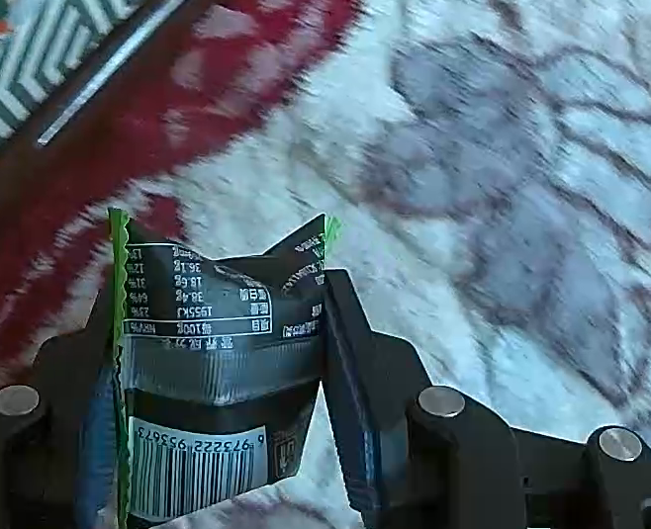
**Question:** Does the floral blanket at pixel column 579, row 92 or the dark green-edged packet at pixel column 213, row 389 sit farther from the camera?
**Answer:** floral blanket

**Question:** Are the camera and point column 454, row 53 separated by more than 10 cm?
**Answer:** Yes.

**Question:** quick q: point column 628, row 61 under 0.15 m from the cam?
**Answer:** No.

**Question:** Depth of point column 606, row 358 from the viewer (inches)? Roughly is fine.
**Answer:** 7

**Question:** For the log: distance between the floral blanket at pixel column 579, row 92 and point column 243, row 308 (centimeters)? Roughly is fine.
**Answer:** 17

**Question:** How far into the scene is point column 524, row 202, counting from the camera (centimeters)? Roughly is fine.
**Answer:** 20

